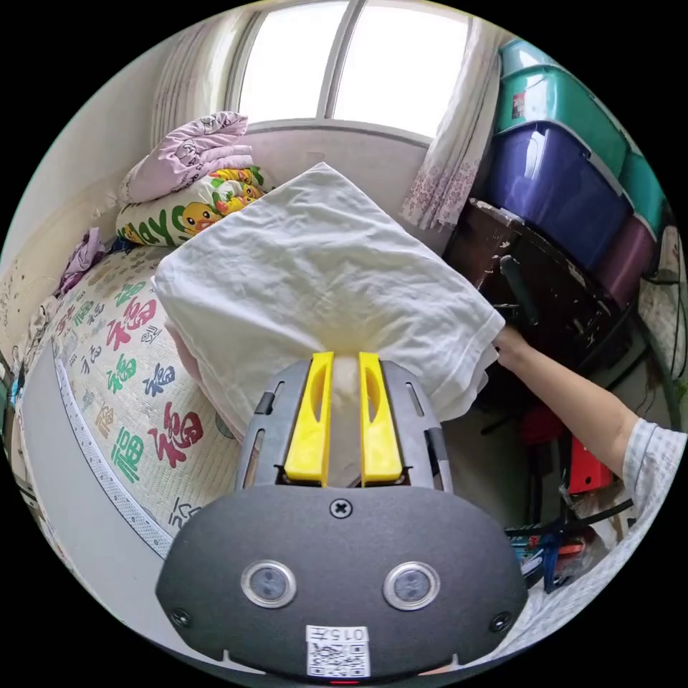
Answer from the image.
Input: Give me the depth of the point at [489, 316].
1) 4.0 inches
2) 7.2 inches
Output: 2) 7.2 inches
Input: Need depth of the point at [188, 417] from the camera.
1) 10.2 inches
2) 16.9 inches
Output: 1) 10.2 inches
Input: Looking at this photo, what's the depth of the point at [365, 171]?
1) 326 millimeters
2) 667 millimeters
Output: 2) 667 millimeters
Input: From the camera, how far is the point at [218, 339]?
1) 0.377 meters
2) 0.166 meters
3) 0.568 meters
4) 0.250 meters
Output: 2) 0.166 meters
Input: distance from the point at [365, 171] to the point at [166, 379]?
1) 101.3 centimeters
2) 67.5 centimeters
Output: 1) 101.3 centimeters
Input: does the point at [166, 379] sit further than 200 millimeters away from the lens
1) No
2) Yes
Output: 2) Yes
